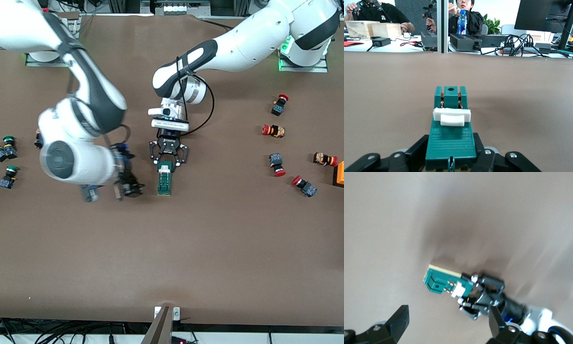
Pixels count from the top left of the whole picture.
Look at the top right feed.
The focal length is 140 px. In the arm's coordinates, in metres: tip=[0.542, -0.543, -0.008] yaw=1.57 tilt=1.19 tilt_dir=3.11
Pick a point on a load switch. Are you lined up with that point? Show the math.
Load switch: pixel (450, 138)
Spot straight below the gripper: (450, 139)
Gap right in the picture ~ 0.000 m
Gap up in the picture ~ -0.025 m
Picture right, in the arm's axes = (cos(yaw), sin(yaw)) = (cos(1.57), sin(1.57)) = (0.001, 1.000)
Picture up, in the arm's axes = (-sin(yaw), cos(yaw)) = (-1.000, 0.001)
Move = gap right * picture right + gap up * picture up = 0.000 * (0.001, 1.000) + (-0.025) * (-1.000, 0.001) = (0.025, 0.000) m
Target = tip + move = (0.542, -0.543) + (0.025, 0.000) = (0.567, -0.543) m
Distance to move = sqrt(0.025**2 + 0.000**2) = 0.025 m
Lined up (within 0.02 m)? 0.025 >= 0.02, so no
